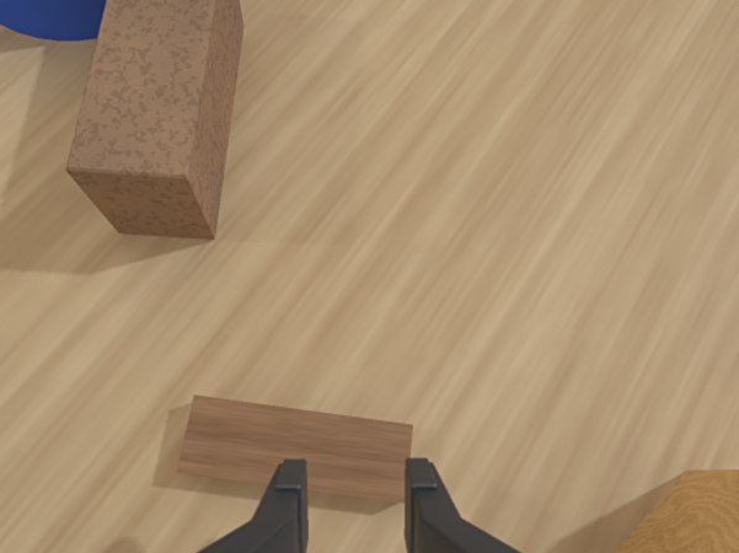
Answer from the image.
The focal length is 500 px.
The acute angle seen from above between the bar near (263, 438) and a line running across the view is 7 degrees.
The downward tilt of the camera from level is 67 degrees.
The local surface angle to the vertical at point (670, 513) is 0 degrees.
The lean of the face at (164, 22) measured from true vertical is 90 degrees.
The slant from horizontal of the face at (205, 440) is 0 degrees.
